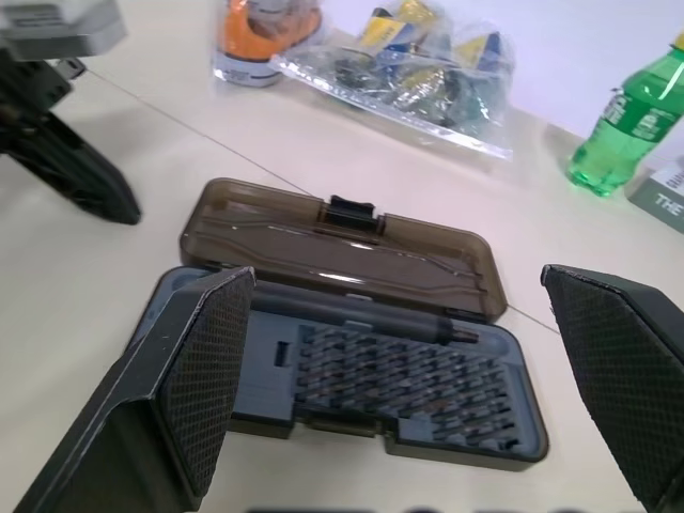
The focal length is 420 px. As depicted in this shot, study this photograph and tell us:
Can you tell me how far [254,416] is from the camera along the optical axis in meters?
0.185

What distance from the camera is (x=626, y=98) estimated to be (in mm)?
403

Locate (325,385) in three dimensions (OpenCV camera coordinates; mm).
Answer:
(-7, 60, 201)

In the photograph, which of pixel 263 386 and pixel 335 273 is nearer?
pixel 263 386

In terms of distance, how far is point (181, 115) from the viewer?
0.379 metres

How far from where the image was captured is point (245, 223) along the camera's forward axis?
0.281m

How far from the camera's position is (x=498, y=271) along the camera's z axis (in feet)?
1.070

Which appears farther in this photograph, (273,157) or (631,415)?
(273,157)

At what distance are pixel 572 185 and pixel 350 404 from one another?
0.420m

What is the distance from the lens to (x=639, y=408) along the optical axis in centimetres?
6.9

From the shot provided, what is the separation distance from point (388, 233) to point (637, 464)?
0.808 feet

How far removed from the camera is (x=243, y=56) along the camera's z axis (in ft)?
1.387

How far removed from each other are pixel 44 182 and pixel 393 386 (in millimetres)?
238

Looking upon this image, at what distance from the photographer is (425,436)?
0.194m

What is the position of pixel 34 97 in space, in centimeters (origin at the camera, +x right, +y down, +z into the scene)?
(-15.8, -8.3, 21.3)

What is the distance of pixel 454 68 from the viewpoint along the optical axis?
429 millimetres

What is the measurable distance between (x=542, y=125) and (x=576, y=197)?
0.159m

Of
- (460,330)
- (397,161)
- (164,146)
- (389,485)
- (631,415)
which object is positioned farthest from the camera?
(397,161)

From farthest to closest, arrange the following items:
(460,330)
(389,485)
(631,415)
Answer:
(460,330)
(389,485)
(631,415)

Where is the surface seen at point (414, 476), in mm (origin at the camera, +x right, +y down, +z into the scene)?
(34, 101, 194)

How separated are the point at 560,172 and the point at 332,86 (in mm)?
289

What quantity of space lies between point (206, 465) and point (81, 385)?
0.151 meters

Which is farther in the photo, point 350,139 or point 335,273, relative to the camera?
point 350,139
